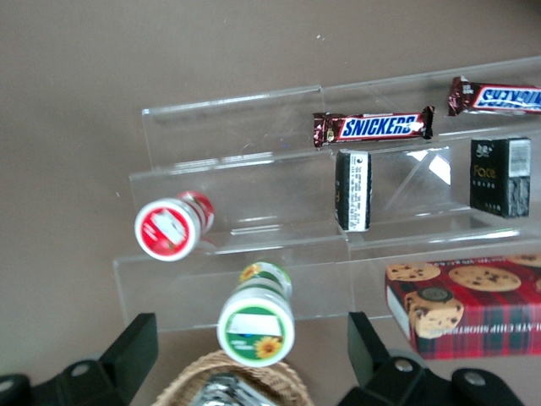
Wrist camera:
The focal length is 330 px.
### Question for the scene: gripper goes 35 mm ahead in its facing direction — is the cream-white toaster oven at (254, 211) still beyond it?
no cream-white toaster oven visible

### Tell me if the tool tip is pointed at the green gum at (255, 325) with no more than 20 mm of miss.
no

